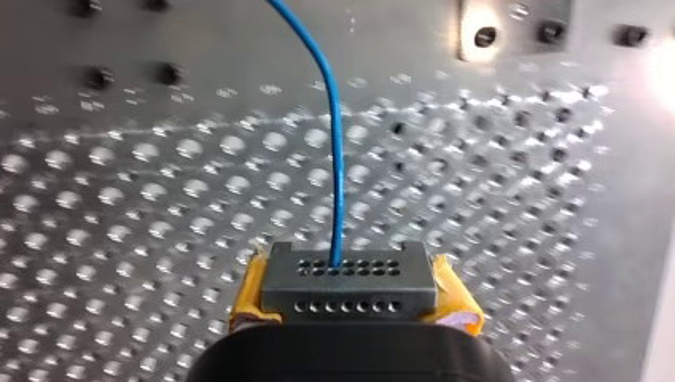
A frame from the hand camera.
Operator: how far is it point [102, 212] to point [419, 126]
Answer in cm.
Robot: 15.9 cm.
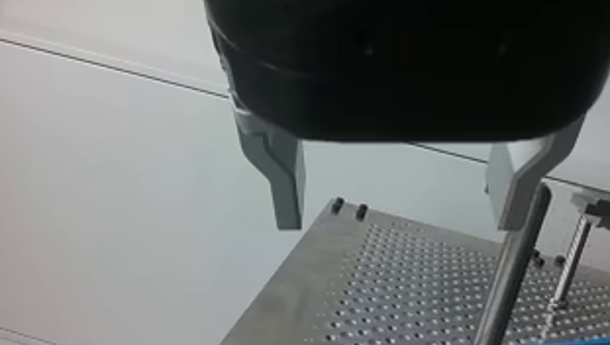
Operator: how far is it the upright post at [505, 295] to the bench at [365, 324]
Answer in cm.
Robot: 20.9 cm.
